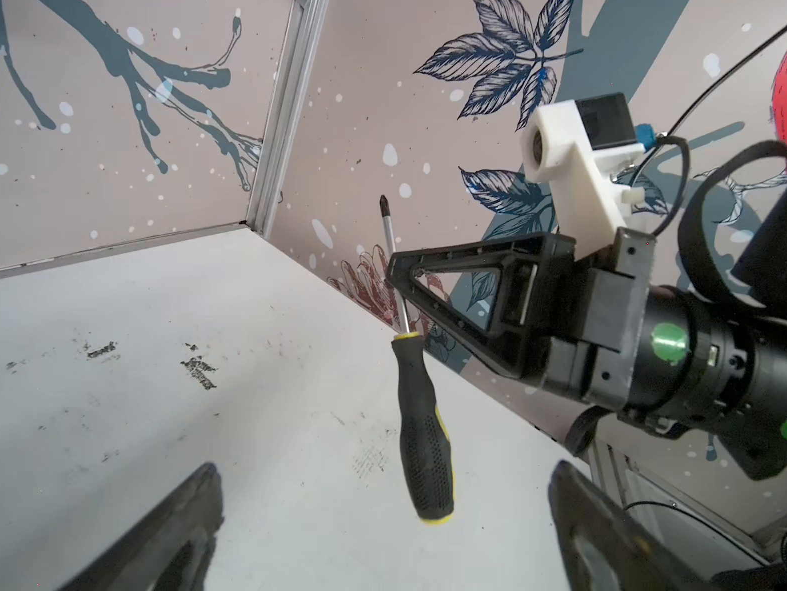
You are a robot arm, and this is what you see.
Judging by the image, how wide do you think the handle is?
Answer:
0.021 m
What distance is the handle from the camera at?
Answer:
0.157 m
